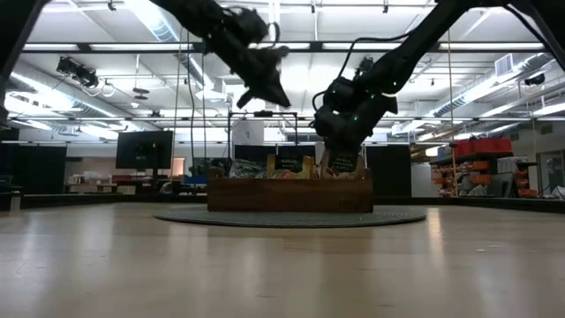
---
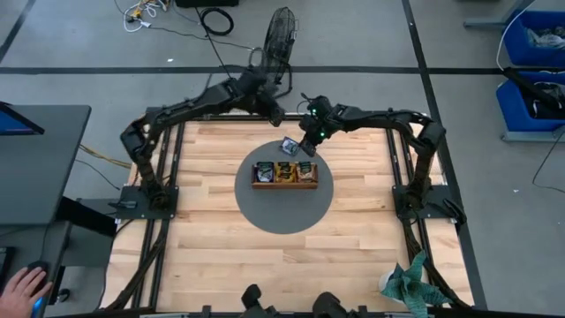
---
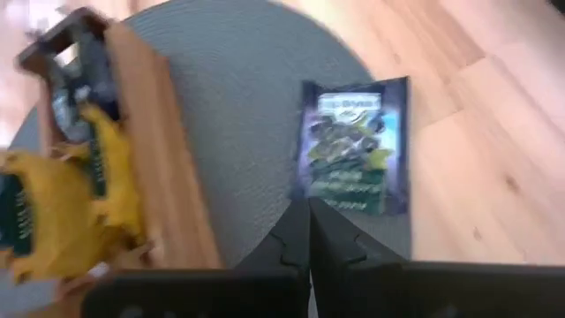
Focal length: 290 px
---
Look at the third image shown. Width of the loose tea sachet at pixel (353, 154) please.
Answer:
6.1 cm
